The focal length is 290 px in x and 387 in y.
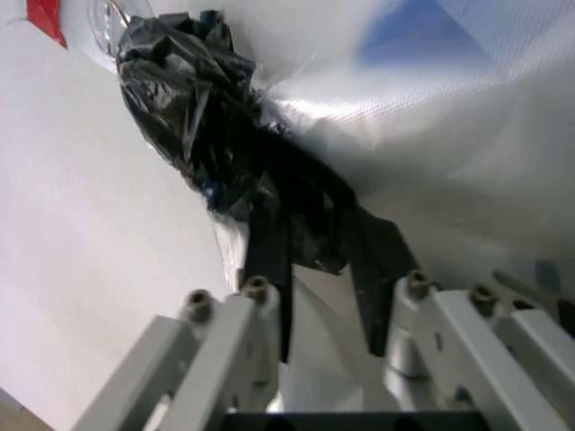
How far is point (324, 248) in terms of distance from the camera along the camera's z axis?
0.13m

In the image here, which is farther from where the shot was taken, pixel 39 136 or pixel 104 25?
pixel 39 136

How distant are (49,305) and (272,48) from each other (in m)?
0.38

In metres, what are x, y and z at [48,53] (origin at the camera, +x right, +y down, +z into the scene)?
(-0.138, -0.072, 0.170)

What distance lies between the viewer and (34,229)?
27.3 centimetres

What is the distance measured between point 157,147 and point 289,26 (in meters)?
0.07

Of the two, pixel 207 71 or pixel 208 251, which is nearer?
pixel 207 71

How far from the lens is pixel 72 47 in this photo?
6.31 inches

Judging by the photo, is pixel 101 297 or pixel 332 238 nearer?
pixel 332 238

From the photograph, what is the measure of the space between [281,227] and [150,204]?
0.12 meters

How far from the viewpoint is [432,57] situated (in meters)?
0.10

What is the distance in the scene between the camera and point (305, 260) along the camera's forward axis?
131mm

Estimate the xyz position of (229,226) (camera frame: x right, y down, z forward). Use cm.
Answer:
(-2.4, 0.3, 13.1)

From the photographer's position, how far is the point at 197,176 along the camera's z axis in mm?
119

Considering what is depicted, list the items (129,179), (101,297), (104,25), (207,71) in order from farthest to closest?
1. (101,297)
2. (129,179)
3. (104,25)
4. (207,71)

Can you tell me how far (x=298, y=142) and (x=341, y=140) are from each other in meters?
0.02

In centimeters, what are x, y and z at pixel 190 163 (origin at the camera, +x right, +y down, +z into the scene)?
(-3.7, -1.6, 11.6)

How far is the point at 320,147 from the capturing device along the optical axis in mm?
118

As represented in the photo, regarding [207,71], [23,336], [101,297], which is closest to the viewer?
[207,71]

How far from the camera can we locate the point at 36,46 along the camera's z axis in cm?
17.0

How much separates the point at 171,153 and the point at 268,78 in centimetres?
4.6

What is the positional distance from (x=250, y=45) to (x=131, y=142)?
9.7cm

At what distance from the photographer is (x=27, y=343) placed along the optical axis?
0.44m
